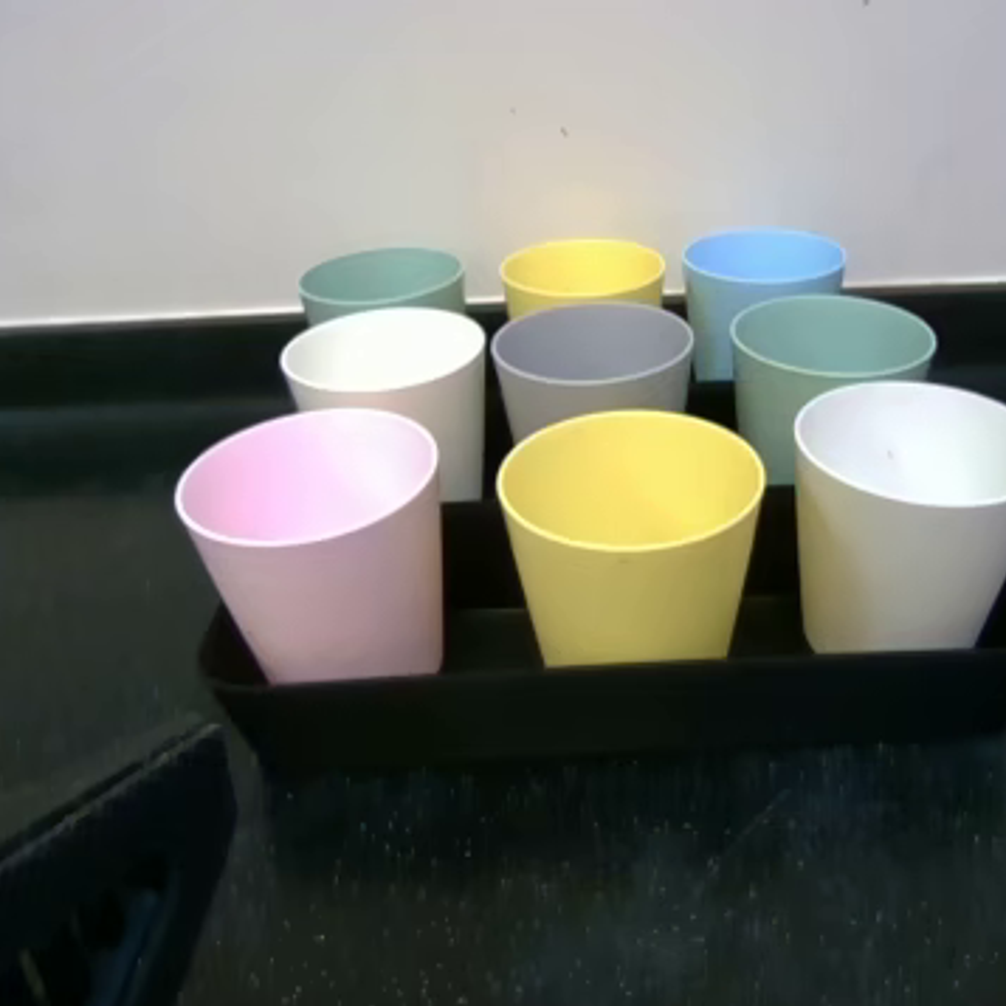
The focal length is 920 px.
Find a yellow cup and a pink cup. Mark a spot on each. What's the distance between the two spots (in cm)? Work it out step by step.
Yellow cup: at (626, 483), depth ≈ 29.3 cm
Pink cup: at (308, 508), depth ≈ 30.1 cm
Gap across the image ≈ 10.5 cm
Depth gap = 30.1 - 29.3 = 0.8 cm
Distance = √(gap across the image² + depth gap²) = √(10.5² + 0.8²) = 10.5 cm
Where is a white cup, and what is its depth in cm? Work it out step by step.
Pixel: (922, 463)
Opposite edges: (924, 384), (924, 649)
Span in pixels = 649 - 384 = 265 px
True span ≈ 8.5 cm
Depth = focal length × true span / span in pixels = 920 × 8.5 / 265 = 29.5 cm
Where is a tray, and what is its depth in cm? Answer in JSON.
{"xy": [779, 694], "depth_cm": 27.5}
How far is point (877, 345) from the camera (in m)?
0.358
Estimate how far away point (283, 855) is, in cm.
26.5
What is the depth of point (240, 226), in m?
0.453
